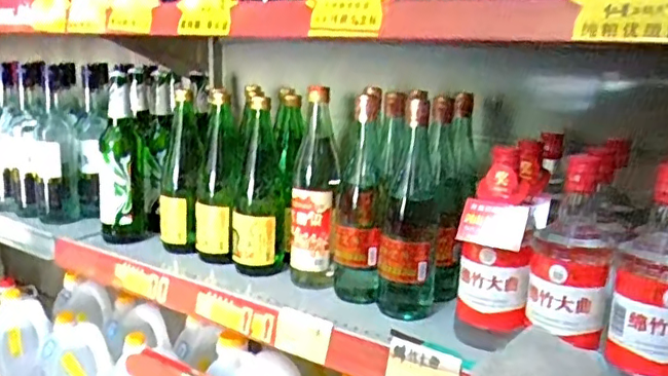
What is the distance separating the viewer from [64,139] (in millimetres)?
1038

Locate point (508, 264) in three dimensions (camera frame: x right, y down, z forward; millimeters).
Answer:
(183, 80, 629)

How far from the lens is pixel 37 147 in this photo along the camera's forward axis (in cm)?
103.7

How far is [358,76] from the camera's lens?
1.041m

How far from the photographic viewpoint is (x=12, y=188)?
1.105 meters

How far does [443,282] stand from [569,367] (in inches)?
8.69

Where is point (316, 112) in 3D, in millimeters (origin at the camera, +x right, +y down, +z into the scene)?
(-24, -99, 786)

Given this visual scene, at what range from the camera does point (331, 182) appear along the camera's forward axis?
83.9 centimetres

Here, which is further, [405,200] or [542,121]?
[542,121]

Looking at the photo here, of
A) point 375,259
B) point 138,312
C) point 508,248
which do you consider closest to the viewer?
point 508,248

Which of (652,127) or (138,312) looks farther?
(138,312)

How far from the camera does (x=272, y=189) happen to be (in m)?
0.856

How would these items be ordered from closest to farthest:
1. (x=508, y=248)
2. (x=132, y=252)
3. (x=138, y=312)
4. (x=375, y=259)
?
(x=508, y=248)
(x=375, y=259)
(x=132, y=252)
(x=138, y=312)

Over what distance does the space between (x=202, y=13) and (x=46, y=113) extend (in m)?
0.443

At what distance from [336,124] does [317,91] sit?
30.6cm

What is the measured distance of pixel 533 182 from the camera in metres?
0.713

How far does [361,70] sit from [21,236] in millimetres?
626

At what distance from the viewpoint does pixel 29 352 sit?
105.3cm

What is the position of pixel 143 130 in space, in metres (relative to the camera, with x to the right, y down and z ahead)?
(-0.324, -0.097, 1.016)

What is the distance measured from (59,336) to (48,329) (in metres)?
0.042

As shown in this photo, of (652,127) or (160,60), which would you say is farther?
(160,60)

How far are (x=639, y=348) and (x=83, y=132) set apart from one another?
3.018 feet

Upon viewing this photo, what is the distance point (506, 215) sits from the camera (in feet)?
2.100
